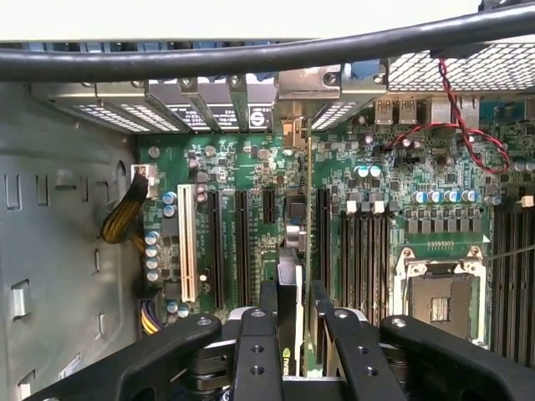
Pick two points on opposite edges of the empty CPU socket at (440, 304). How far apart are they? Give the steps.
Actual size: about 5.1 cm
Edge pixels: (409, 302), (470, 306)
Size in pixels = sqrt((470 - 409)^2 + (306 - 302)^2) = 61 px
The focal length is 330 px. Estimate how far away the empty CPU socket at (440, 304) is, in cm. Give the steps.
Depth = focal length * actual size / size in pixels = 330 * 5.1 / 61 = 27.6 cm
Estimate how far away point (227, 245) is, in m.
0.252
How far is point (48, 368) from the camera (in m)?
0.146
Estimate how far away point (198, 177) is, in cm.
24.6
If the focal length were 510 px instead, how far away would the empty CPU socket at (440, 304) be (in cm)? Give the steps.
Depth = focal length * actual size / size in pixels = 510 * 5.1 / 61 = 42.6 cm
